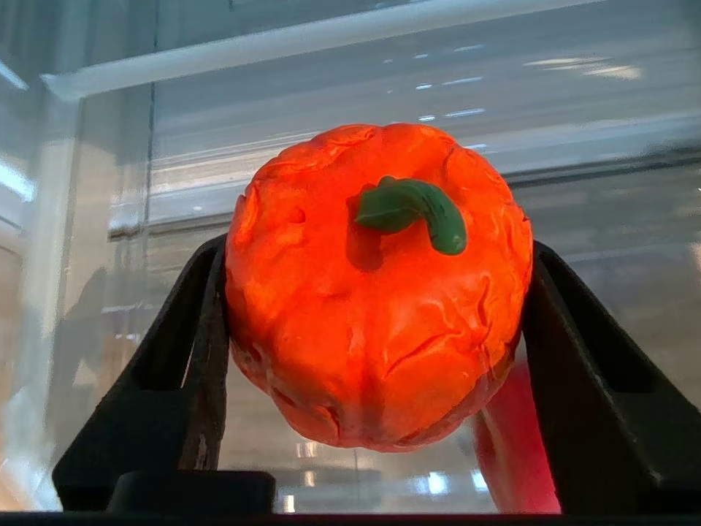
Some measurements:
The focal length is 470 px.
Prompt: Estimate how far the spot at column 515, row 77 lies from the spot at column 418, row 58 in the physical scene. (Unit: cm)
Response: 6.6 centimeters

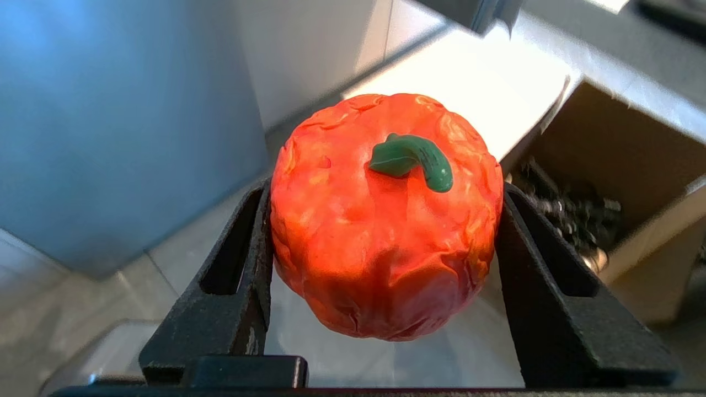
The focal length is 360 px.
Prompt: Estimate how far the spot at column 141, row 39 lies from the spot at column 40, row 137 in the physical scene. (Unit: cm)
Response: 25.2 centimeters

